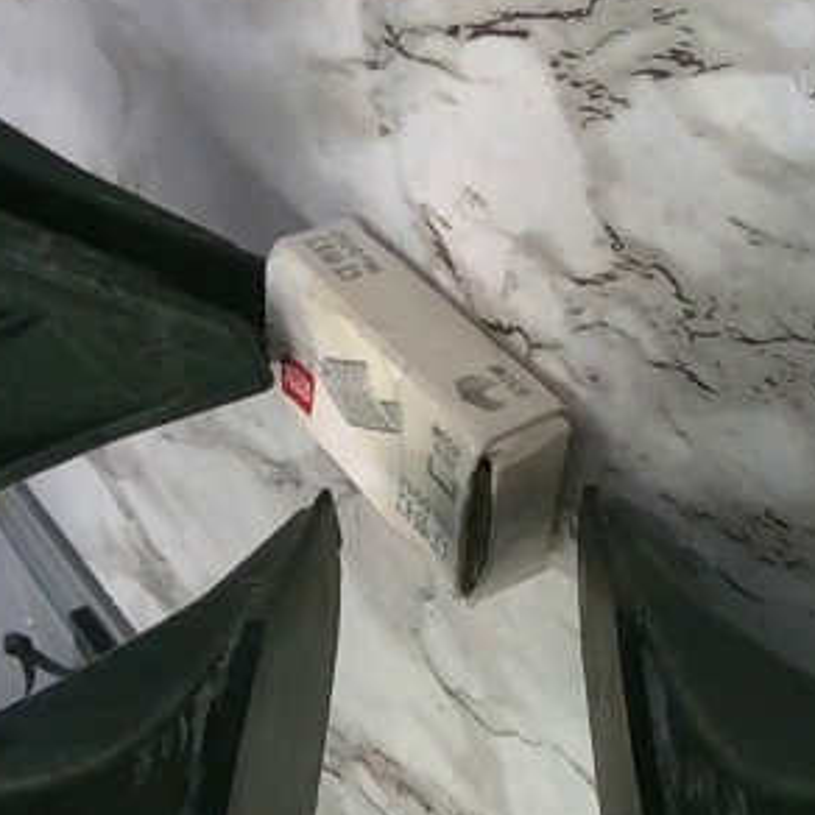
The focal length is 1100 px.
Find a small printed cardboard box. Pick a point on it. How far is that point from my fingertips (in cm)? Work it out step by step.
Where the fingertips would meet: pixel (459, 533), depth ≈ 14.9 cm
Small printed cardboard box: pixel (445, 431), depth ≈ 14.3 cm
Ahead = object depth − fingertip depth = 14.3 − 14.9 = -0.6 cm
Right of the fingertips ≈ -0.2 cm
Down from the fingertips ≈ -1.4 cm
Total distance = √(ahead² + right² + down²) = √((-0.6)² + (-0.2)² + (-1.4)²) = 1.5 cm
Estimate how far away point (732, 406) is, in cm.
12.3
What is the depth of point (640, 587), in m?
0.111
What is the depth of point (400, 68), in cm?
15.3
